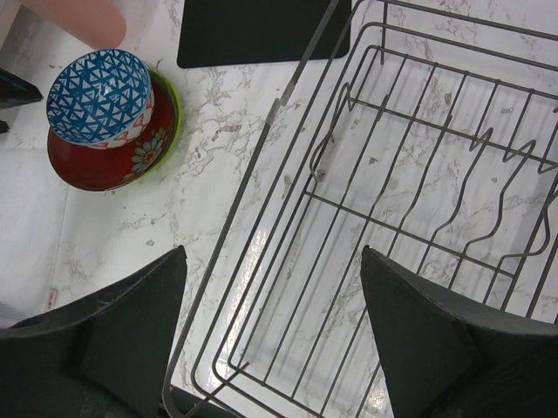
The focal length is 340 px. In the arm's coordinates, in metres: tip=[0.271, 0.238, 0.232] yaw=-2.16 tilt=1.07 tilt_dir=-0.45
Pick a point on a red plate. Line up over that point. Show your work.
Red plate: at (88, 169)
Going straight down, the gripper lands at: (325, 267)
Gap right in the image ≈ -0.270 m
Gap up in the image ≈ 0.116 m
Image right, in the arm's axes = (cos(yaw), sin(yaw)) = (cos(-2.16), sin(-2.16)) = (-0.556, -0.831)
Image up, in the arm's axes = (-sin(yaw), cos(yaw)) = (0.831, -0.556)
Move = gap right · image right + gap up · image up = -0.270 · (-0.556, -0.831) + 0.116 · (0.831, -0.556) = (0.247, 0.160) m
New position = tip + move = (0.271, 0.238) + (0.247, 0.160) = (0.518, 0.398) m
Distance to move = √(0.247² + 0.160²) = 0.294 m
Lined up to begin with (within 0.02 m)? 0.294 ≥ 0.02, so no
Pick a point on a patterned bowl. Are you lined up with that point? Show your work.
Patterned bowl: at (101, 97)
Going straight down, the gripper lands at: (325, 267)
Gap right in the image ≈ -0.228 m
Gap up in the image ≈ 0.183 m
Image right, in the arm's axes = (cos(yaw), sin(yaw)) = (cos(-2.16), sin(-2.16)) = (-0.556, -0.831)
Image up, in the arm's axes = (-sin(yaw), cos(yaw)) = (0.831, -0.556)
Move = gap right · image right + gap up · image up = -0.228 · (-0.556, -0.831) + 0.183 · (0.831, -0.556) = (0.279, 0.088) m
New position = tip + move = (0.271, 0.238) + (0.279, 0.088) = (0.550, 0.326) m
Distance to move = √(0.279² + 0.088²) = 0.293 m
Lined up (within 0.02 m)? 0.293 ≥ 0.02, so no
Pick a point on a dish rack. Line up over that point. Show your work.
Dish rack: at (419, 152)
Going straight down, the gripper lands at: (325, 267)
Gap right in the image ≈ 0.102 m
Gap up in the image ≈ 0.116 m
Image right, in the arm's axes = (cos(yaw), sin(yaw)) = (cos(-2.16), sin(-2.16)) = (-0.556, -0.831)
Image up, in the arm's axes = (-sin(yaw), cos(yaw)) = (0.831, -0.556)
Move = gap right · image right + gap up · image up = 0.102 · (-0.556, -0.831) + 0.116 · (0.831, -0.556) = (0.040, -0.149) m
New position = tip + move = (0.271, 0.238) + (0.040, -0.149) = (0.311, 0.089) m
Distance to move = √(0.040² + (-0.149)²) = 0.154 m
Lined up to begin with (within 0.02 m)? 0.154 ≥ 0.02, so no
